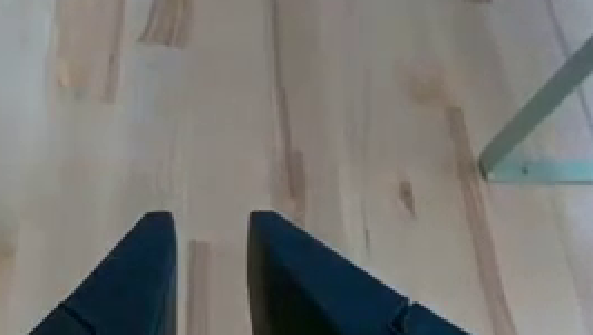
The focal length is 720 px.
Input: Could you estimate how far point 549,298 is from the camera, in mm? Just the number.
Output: 433
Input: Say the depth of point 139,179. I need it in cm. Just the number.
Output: 38.6
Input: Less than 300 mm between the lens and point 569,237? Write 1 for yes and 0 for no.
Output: 0
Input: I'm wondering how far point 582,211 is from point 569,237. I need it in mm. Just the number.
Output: 24
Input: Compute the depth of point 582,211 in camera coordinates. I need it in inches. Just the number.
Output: 18.6
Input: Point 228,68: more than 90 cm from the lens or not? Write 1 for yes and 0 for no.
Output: 0
